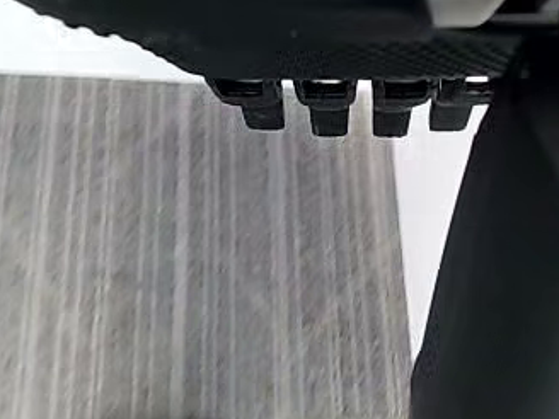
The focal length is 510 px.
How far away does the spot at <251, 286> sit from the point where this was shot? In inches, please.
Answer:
24.7 in.
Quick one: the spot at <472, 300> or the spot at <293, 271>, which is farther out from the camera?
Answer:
The spot at <293, 271>.
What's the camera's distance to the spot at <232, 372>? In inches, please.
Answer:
23.6 in.
